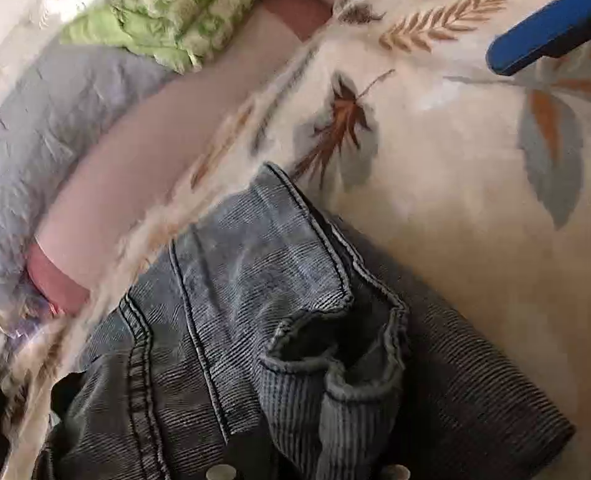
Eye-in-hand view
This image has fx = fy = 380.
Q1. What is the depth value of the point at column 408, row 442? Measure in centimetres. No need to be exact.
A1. 8

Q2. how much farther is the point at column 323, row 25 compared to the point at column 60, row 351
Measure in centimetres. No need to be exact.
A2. 9

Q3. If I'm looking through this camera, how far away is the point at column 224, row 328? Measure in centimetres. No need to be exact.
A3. 14

